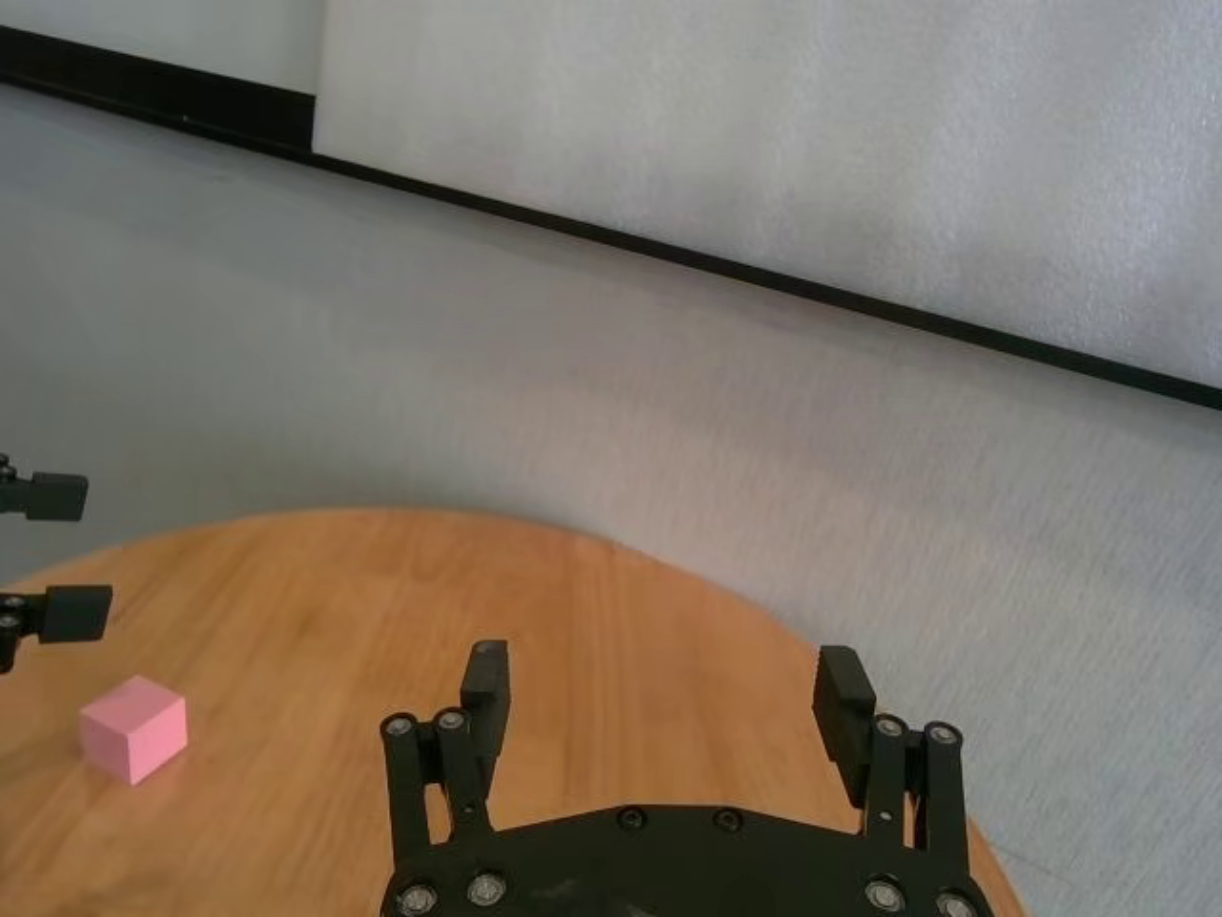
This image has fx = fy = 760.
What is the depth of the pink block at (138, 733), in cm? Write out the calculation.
True size: about 4.2 cm
Edge pixels: (111, 691), (160, 766)
Size in the image = sqrt((160 - 111)^2 + (766 - 691)^2) = 90 px
Depth = focal length * true size / size in the image = 760 * 4.2 / 90 = 35.5 cm
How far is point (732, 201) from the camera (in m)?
0.495
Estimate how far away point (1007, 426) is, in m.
0.478
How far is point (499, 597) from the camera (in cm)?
53.4
